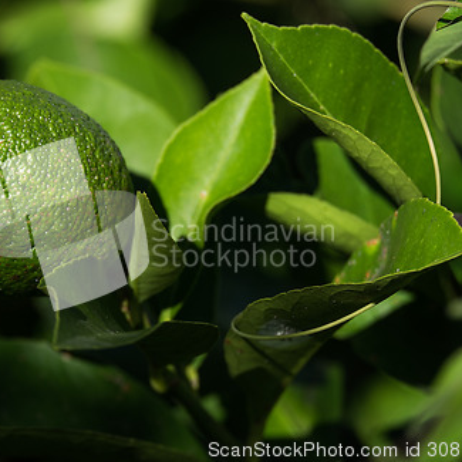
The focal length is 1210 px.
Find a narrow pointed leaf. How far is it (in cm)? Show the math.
Location: (336, 302)
Edge pixels: (231, 373), (452, 219)
Apparent span = sqrt((452 - 231)**2 + (373 - 219)**2) = 269 px
Actual span ~ 6.9 cm
Distance = focal length * actual span / apparent span = 1210 * 6.9 / 269 = 31.0 cm
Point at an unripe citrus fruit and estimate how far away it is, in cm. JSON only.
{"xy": [6, 164], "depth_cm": 29.9}
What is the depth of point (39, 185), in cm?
30.3
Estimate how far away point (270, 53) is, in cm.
31.5
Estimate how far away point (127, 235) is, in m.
0.315
